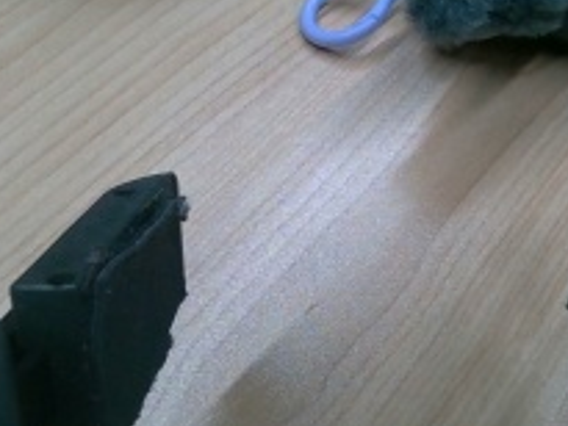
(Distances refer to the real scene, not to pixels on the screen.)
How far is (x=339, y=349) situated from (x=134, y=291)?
0.054 m

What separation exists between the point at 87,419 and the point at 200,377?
0.050m

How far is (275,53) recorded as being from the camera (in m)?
0.168

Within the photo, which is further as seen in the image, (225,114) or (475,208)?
(225,114)

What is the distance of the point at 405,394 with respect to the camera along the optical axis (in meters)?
0.115

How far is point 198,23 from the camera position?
0.178 metres

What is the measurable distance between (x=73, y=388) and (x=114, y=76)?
4.57 inches

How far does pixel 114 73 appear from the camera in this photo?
0.170m

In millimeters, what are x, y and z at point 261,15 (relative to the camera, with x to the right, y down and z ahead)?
(-6, -59, 177)

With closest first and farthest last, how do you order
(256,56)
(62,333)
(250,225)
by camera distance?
(62,333) → (250,225) → (256,56)

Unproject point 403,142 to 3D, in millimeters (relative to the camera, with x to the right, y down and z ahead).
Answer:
(30, -18, 147)

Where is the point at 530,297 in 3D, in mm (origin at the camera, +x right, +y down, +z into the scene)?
(51, 17, 122)

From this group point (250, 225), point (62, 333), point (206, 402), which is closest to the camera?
point (62, 333)

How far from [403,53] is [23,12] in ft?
0.386

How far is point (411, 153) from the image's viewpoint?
145mm

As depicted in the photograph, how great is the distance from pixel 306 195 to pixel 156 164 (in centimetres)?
3.9

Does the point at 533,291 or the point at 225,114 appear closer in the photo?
the point at 533,291

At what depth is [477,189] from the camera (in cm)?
13.7

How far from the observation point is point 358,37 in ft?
0.526

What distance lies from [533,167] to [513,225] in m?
0.018

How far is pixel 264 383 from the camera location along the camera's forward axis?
0.119 m

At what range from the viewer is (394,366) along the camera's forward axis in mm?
118

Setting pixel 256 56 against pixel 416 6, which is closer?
pixel 416 6
